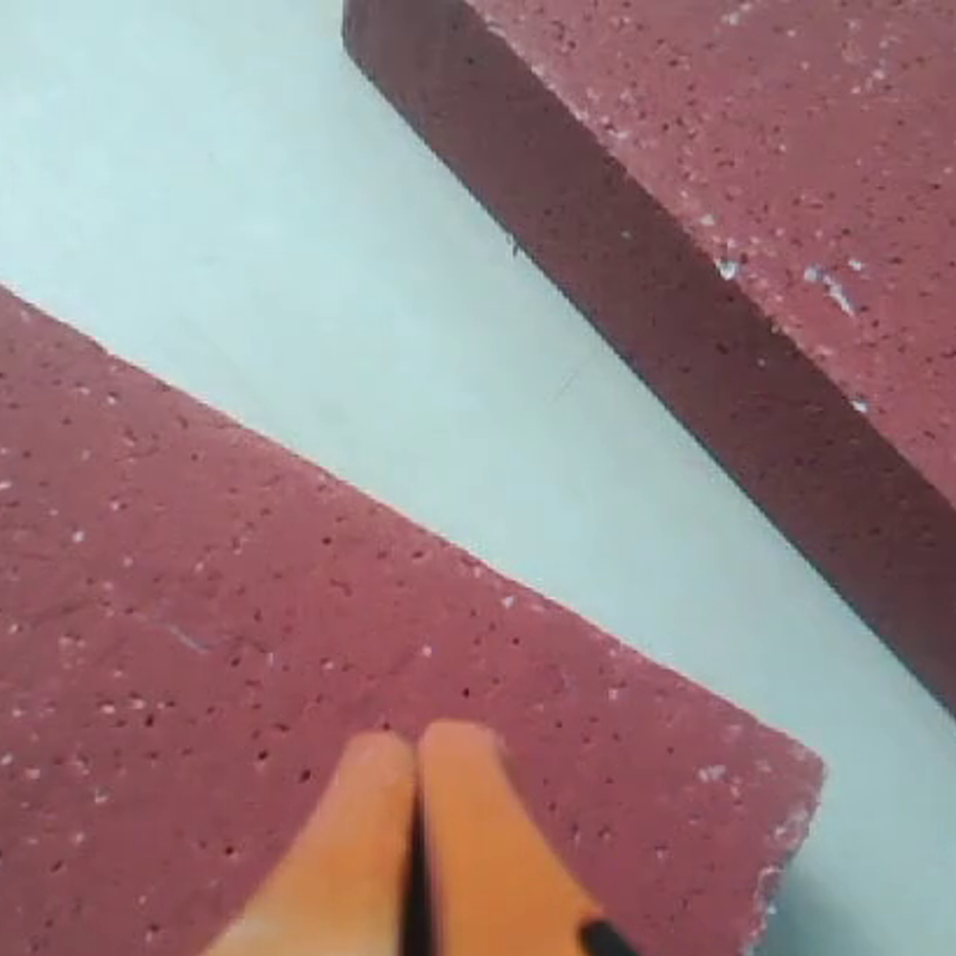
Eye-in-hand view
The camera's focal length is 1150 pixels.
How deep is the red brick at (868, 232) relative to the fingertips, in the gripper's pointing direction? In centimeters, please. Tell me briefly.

Around 13.4 centimeters to go.

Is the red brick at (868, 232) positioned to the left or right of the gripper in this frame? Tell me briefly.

The answer is right.

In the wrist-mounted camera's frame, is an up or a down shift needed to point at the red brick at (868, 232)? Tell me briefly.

Up, as the camera sees it.

